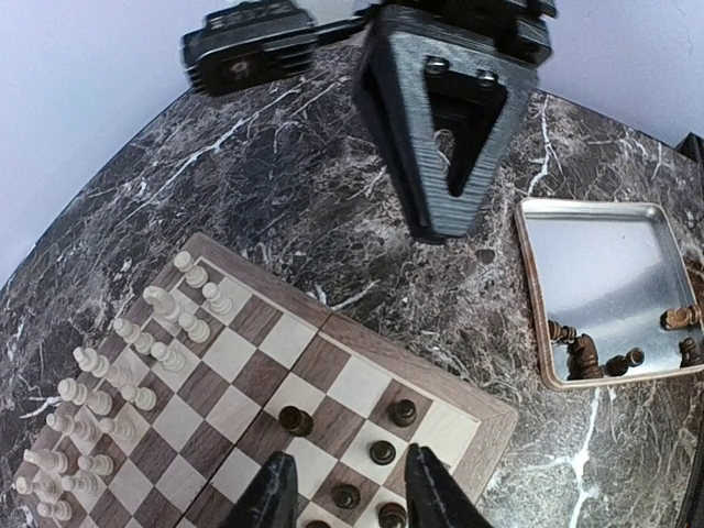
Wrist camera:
Input: Length of the straight line joining the spot at pixel <373, 469> and the spot at pixel <496, 153>, in millimeters? A rough figure will do. Answer in JSON.
Output: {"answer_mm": 181}
Input: Distance of the spot at pixel <392, 47> from the lens, in millimeters? A rough figure will do. Answer in JSON.
Output: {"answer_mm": 121}
Input: Distance from camera to the spot at pixel <638, 107> minus distance to the spot at pixel <617, 424>: what is it, in millimeters? A rough figure will do. Answer in JSON.
Output: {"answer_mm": 186}
Input: Not the pixel distance, the real one: how far is the spot at pixel <392, 47> from the spot at pixel <504, 46>, in millimeters? A rough figure will do. Answer in JSON.
Output: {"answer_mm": 48}
Input: Straight-line distance, the spot at pixel <395, 240> to the spot at pixel <638, 107>, in millimeters? A rough figure will do. Answer in JSON.
Output: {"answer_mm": 445}
Input: What distance separates the spot at pixel <504, 46> from the camera, in millimeters? A rough figure will do. Answer in JSON.
Output: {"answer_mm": 125}
